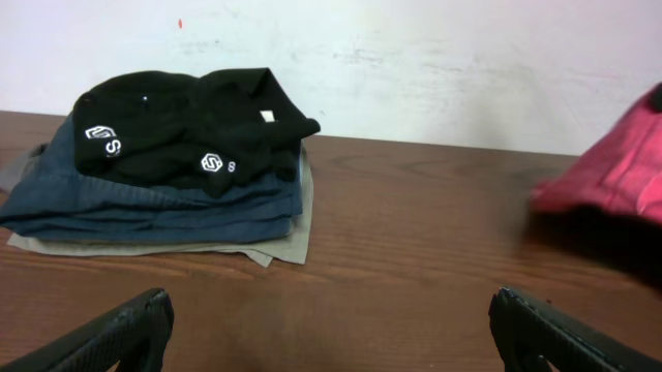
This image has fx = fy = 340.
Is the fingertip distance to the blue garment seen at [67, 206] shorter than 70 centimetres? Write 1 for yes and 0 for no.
1
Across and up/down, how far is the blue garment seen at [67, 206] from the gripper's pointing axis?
left 22.6 centimetres and down 6.7 centimetres
